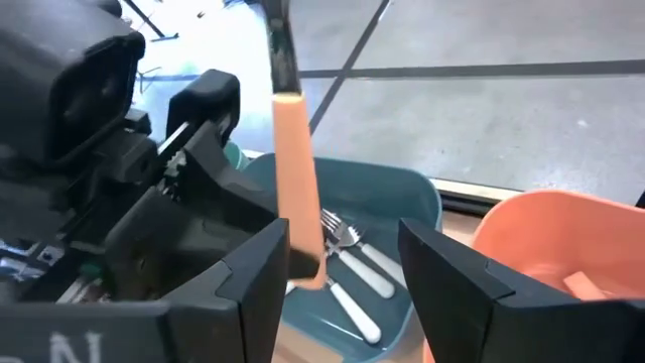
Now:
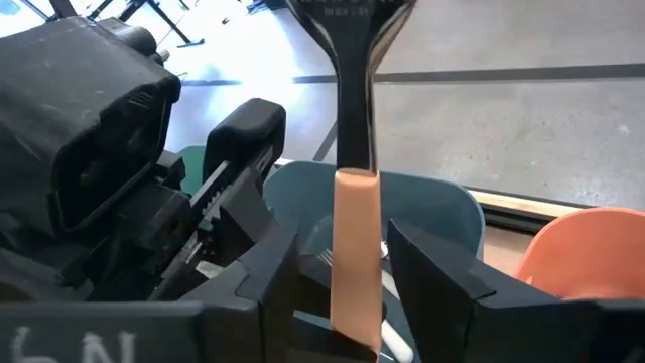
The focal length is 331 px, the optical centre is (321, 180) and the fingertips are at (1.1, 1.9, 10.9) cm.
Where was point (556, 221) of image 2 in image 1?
[502, 203]
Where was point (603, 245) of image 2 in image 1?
[545, 225]
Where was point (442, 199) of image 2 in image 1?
[406, 186]
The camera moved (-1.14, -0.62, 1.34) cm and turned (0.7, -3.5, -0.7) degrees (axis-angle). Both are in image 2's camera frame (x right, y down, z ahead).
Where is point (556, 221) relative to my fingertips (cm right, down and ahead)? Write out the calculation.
Match in image 1: (502, 203)
Lens distortion: small
With the camera's turn undone = (502, 203) rotated by (-0.7, 3.5, 0.7) degrees = (529, 210)
Disparity in x = 529 - 556 = -27 px
Pixels from centre = 529 - 321 = 208 px
Depth = (focal length * move right - pixels from centre * move ahead) / disparity = (331 * (-1.14) - 208 * 1.34) / (-27) = (-377.34 - 278.72) / (-27) = -656.06 / (-27) = 24.3 cm
Right of the camera ≈ 17.5 cm
Down from the camera ≈ 3.0 cm
From the fingertips = (right, down, depth) - fingertips = (17.5, 3.0, 24.3) - (1.1, 1.9, 10.9) = (16.4, 1.1, 13.4) cm
Would the fingertips close on that exact spot? no
